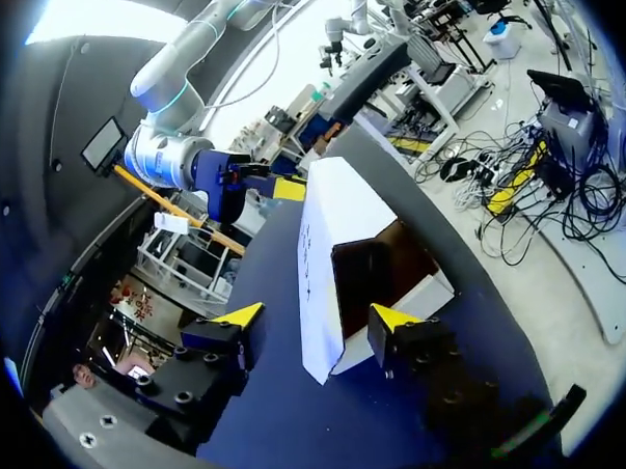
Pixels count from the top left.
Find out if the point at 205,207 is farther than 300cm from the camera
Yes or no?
yes
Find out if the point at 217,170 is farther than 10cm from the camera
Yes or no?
yes
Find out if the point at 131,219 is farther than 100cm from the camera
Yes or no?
yes
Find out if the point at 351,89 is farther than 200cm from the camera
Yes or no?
no
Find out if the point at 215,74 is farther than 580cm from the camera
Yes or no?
no
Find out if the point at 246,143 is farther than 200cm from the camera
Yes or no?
yes
